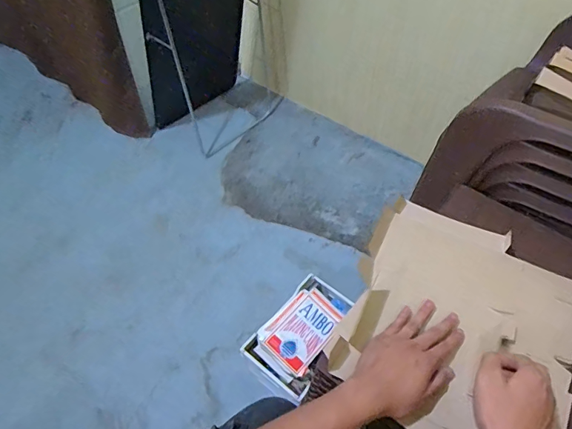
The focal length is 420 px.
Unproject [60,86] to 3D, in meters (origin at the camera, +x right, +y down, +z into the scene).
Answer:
(-0.892, -0.507, 1.703)

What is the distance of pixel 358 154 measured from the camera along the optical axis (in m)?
1.641

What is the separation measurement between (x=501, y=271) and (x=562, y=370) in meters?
0.156

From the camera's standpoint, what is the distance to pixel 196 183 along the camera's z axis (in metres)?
1.607

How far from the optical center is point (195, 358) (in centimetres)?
125.4

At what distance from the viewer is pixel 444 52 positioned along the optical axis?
1.298 meters

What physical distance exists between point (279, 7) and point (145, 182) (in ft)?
2.787

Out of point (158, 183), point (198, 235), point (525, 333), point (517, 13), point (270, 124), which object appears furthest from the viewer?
point (270, 124)

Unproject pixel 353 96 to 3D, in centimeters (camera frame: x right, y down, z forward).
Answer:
(26.0, -45.5, 161.9)

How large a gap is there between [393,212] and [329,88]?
3.665 ft

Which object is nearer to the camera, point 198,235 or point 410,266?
point 410,266

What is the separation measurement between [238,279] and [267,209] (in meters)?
0.293

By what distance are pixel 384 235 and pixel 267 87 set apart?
1.385 meters

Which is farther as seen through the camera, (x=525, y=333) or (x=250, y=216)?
(x=250, y=216)

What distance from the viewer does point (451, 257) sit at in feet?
2.121

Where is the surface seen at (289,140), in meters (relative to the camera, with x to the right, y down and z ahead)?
(0.015, -0.304, 1.729)

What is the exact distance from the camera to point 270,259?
4.508ft

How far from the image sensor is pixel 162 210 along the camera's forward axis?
5.032 feet

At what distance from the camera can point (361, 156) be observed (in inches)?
64.18

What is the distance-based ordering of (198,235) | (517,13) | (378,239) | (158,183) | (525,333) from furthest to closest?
(158,183) → (198,235) → (517,13) → (378,239) → (525,333)

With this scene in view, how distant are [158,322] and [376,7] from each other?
122.3 centimetres

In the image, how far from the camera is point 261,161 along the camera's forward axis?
1676mm

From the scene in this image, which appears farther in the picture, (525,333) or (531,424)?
(525,333)
